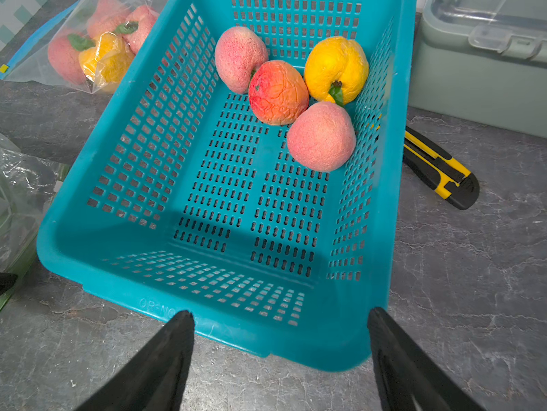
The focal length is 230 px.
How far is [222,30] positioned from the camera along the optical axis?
32.4 centimetres

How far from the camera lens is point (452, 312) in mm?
219

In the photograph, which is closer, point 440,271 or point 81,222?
point 81,222

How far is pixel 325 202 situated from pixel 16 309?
1.271 ft

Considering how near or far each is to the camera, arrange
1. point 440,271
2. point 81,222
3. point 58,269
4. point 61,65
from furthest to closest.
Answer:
1. point 61,65
2. point 440,271
3. point 81,222
4. point 58,269

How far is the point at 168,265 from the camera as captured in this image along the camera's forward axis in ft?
0.717

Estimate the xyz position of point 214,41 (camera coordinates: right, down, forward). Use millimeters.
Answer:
(-83, -216, 320)

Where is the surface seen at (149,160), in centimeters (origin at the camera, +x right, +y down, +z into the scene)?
(-13.7, -4.7, 25.6)

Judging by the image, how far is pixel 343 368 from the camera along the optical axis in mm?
133

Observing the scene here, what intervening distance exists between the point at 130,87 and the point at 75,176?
3.70 inches

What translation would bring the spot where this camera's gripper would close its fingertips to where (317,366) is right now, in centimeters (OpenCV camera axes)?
(2.3, 3.8, 3.8)

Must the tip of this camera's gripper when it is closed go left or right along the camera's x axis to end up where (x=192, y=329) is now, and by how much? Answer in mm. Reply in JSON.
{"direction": "left", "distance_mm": 36}

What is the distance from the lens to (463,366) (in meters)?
0.206

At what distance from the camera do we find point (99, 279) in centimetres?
17.0

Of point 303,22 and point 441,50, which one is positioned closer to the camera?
point 441,50

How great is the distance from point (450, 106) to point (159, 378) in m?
0.348

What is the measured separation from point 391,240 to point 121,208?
247mm

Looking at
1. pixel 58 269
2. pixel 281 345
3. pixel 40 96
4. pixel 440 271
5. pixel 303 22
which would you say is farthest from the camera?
pixel 40 96

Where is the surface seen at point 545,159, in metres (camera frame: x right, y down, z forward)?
(0.308, -0.049, 0.249)

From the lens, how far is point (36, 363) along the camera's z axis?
0.857 ft

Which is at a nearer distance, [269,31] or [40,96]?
[269,31]

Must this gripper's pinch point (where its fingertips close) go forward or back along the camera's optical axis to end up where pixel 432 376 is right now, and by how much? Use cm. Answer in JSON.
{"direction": "back", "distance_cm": 3.6}

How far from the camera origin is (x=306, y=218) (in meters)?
0.266

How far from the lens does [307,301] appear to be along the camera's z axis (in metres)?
0.205

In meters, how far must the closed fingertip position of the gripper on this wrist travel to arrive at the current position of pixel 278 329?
0.052

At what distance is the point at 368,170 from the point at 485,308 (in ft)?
0.565

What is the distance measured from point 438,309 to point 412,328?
3.1cm
